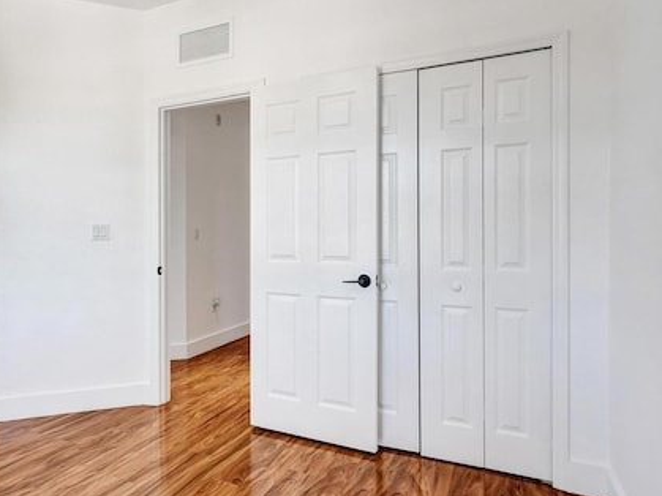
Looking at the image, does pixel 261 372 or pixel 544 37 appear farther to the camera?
pixel 261 372

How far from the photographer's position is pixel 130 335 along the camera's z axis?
322 centimetres

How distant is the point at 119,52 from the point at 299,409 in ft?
9.10

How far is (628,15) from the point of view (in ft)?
6.73

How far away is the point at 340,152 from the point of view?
268 centimetres

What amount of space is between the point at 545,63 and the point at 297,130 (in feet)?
4.30

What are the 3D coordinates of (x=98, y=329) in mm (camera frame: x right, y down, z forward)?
(-1676, 585, 3132)

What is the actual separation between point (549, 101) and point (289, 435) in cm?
232

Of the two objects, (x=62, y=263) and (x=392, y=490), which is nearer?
(x=392, y=490)

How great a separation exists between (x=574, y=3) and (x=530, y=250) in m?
1.18

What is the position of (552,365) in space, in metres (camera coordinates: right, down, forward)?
(1.04, 0.56, 2.39)

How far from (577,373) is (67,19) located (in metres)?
3.78

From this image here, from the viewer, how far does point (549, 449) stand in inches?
95.3

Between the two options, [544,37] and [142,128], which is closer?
[544,37]

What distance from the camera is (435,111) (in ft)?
8.37

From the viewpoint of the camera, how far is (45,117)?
2940 millimetres

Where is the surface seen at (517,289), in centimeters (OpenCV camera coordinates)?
(91, 20, 245)

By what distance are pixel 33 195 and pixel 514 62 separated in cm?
306

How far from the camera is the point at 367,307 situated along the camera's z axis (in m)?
2.64

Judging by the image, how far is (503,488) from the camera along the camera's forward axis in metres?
2.37

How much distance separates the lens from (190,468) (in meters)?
2.39
